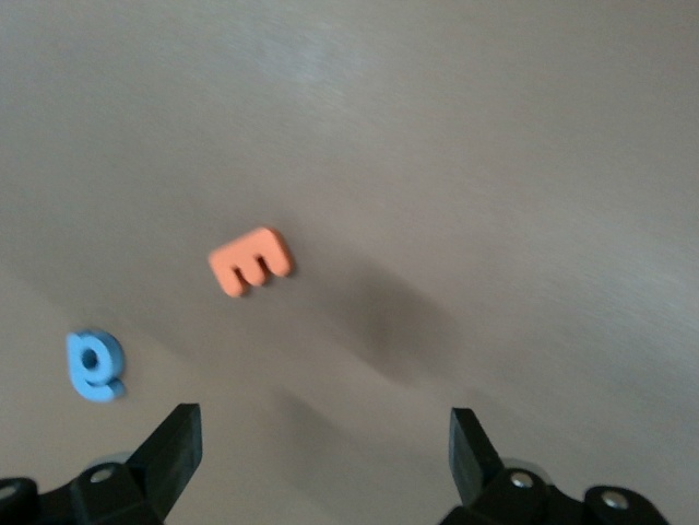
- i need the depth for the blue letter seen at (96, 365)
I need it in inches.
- About 8 in
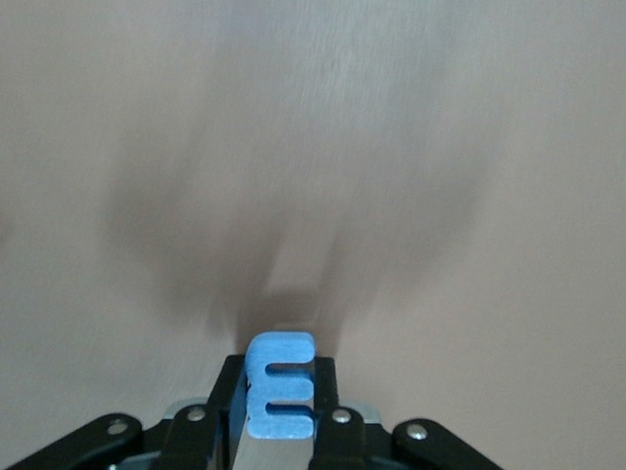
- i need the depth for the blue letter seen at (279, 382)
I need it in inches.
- About 6 in
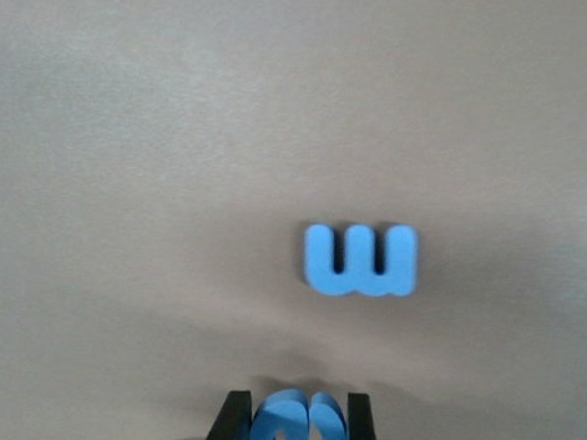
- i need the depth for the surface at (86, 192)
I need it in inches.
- About 7 in
